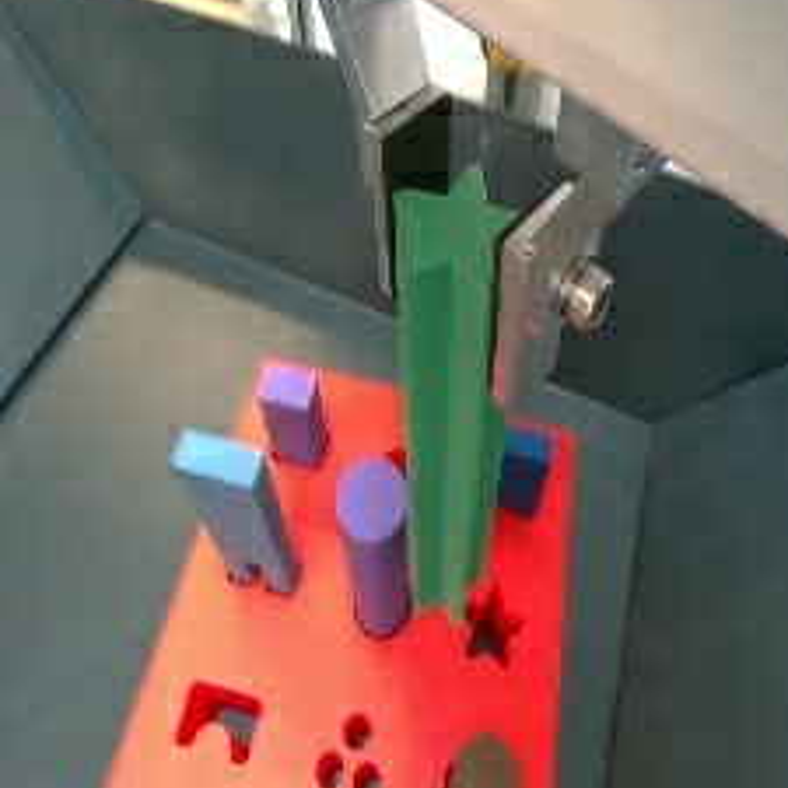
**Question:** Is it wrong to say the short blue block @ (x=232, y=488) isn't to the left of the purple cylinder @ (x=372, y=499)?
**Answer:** yes

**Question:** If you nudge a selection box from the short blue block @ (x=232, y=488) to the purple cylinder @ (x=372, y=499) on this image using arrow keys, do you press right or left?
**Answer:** right

